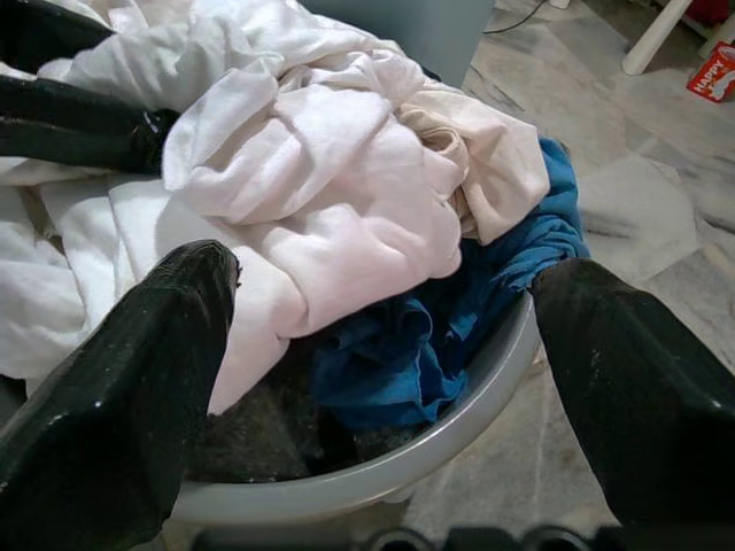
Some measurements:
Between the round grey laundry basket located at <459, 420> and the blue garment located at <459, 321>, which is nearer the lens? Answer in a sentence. The round grey laundry basket is closest.
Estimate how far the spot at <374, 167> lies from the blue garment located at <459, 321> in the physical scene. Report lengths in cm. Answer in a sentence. I get 11 centimeters.
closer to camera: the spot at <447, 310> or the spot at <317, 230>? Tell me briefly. The spot at <317, 230>, by the look of it.
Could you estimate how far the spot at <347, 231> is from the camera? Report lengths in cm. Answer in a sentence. That's 19 centimeters.
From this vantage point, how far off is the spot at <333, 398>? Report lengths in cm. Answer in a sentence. I'd estimate 23 centimeters.
